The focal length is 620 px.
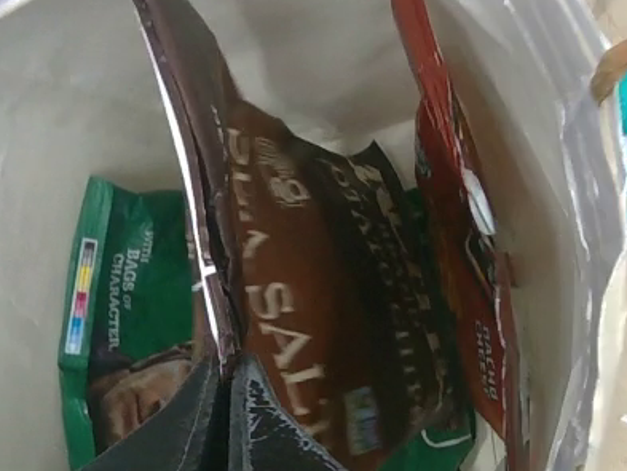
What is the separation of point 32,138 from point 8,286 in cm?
6.4

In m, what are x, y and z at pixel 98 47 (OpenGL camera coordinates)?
(-0.080, 0.069, -0.226)

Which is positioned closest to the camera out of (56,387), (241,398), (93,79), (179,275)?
(241,398)

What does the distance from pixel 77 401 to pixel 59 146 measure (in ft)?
0.380

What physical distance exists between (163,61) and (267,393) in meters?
0.073

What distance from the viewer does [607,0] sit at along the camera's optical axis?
0.412 meters

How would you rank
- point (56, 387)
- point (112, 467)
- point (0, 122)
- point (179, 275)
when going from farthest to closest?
1. point (179, 275)
2. point (56, 387)
3. point (0, 122)
4. point (112, 467)

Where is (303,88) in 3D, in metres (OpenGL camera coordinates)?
(-0.005, 0.072, -0.312)

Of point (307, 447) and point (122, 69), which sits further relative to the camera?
point (122, 69)

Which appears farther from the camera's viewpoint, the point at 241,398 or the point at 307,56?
the point at 307,56

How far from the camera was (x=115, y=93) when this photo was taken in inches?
10.35

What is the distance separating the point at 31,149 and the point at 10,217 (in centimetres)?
3.0

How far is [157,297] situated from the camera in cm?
31.9

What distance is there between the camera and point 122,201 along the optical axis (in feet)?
0.974

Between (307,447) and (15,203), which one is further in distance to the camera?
(15,203)

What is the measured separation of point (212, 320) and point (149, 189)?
0.199 metres

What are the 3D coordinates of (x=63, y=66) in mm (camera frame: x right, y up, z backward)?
(-93, 63, -226)

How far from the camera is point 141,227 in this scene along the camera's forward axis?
0.307 m

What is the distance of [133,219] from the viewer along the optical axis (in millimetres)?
303

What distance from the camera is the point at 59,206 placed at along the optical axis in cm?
27.1

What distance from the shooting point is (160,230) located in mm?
319

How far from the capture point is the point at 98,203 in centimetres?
28.5

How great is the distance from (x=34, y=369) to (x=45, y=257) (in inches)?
1.98
